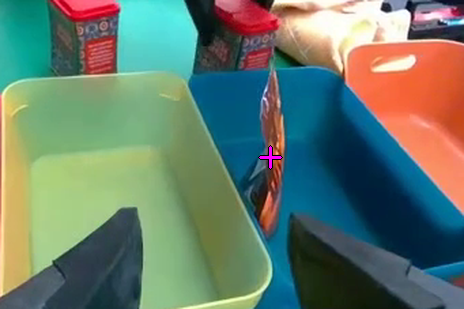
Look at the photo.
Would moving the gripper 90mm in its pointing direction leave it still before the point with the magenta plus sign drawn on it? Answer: yes
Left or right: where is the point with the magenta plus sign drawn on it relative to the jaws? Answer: right
